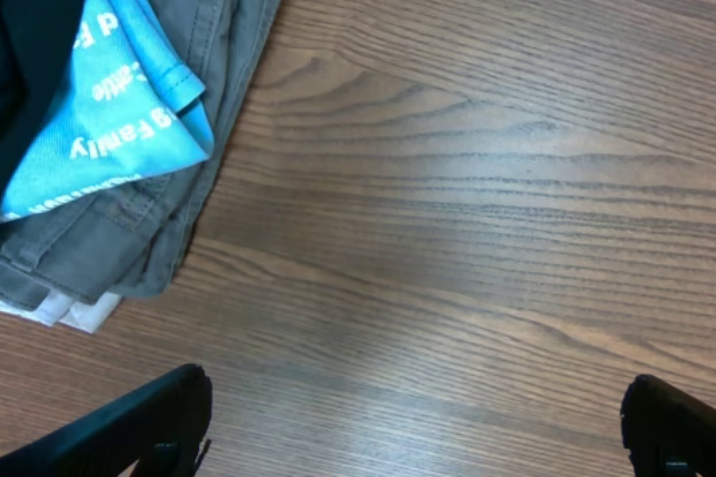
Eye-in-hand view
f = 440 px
In this image, the depth of the dark fabric at x=34, y=16 is roughly 16.5cm.
The sideways correction needed to align the end effector with the dark fabric at x=34, y=16 is 14.6cm left.
